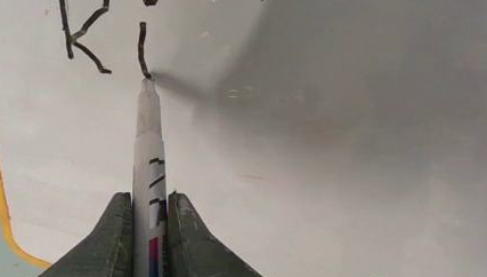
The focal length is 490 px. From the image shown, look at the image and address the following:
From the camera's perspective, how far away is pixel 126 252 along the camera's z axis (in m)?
0.10

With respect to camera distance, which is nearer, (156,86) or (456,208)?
(156,86)

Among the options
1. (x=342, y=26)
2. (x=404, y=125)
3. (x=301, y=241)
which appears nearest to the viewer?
(x=342, y=26)

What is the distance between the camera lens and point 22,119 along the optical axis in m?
0.20

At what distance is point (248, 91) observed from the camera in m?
0.18

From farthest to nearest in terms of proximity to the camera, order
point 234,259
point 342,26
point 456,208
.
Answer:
point 456,208, point 342,26, point 234,259

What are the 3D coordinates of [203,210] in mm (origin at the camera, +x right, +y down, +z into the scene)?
(-19, 32, 222)

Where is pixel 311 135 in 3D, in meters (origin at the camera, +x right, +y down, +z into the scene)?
(0.024, -0.001, 0.190)

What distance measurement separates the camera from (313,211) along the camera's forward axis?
214 millimetres

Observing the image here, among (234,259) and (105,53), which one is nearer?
(234,259)

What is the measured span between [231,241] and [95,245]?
142mm

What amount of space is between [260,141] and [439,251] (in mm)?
91

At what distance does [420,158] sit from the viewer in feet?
0.63

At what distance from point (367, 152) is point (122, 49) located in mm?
98

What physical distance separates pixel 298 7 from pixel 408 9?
0.03 m

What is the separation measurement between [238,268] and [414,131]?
0.12 metres

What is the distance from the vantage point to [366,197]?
20.6cm

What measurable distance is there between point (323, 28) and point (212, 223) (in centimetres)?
10.6

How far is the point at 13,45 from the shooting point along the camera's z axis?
0.590 ft

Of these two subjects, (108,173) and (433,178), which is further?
(108,173)

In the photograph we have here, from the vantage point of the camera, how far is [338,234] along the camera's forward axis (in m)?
0.22

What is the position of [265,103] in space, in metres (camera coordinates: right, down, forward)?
(0.007, -0.013, 0.183)

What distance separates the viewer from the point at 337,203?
210mm
